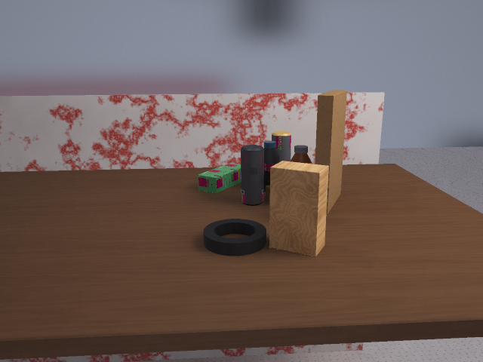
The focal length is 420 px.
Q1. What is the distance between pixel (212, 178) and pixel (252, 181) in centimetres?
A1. 14cm

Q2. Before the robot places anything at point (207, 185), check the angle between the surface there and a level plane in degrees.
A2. 90°

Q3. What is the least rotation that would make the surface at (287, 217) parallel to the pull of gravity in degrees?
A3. 0°

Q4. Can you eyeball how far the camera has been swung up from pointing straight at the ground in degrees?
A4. 74°

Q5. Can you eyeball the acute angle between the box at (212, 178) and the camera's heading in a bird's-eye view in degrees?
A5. 32°

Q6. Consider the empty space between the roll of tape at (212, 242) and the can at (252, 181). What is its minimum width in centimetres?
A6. 14cm

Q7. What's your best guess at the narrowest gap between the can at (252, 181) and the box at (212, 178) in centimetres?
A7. 9cm

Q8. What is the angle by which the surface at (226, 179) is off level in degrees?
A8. 89°

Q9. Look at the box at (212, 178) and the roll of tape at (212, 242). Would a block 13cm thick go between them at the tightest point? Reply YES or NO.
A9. YES

